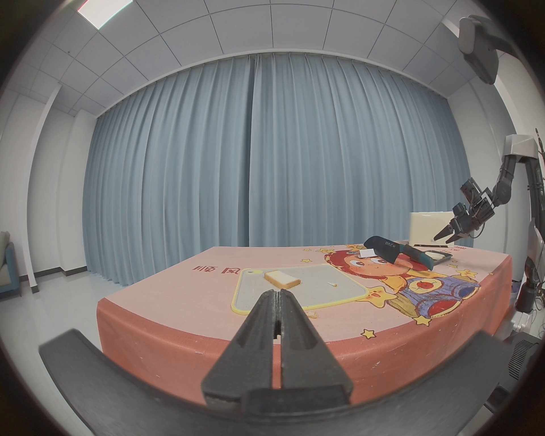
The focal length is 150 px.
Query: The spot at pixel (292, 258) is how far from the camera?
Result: 0.514 meters
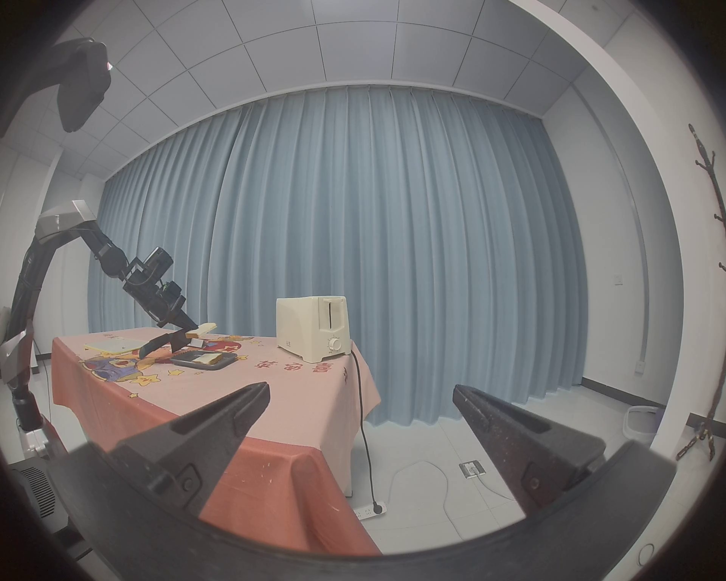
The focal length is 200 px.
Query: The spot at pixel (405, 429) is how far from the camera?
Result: 1.170 meters
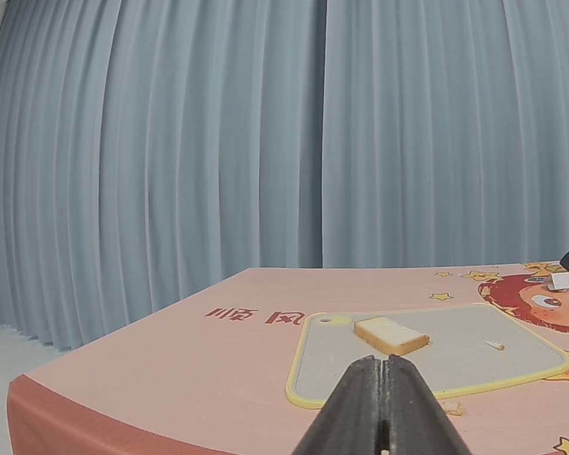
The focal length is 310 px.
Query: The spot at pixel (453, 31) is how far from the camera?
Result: 1.008 meters
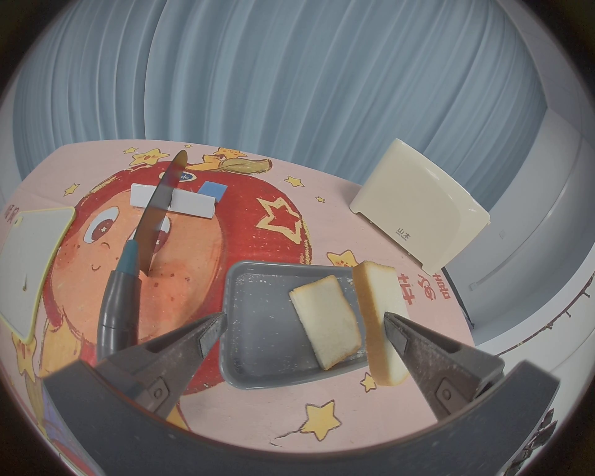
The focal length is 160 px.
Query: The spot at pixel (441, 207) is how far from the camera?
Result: 0.207 meters
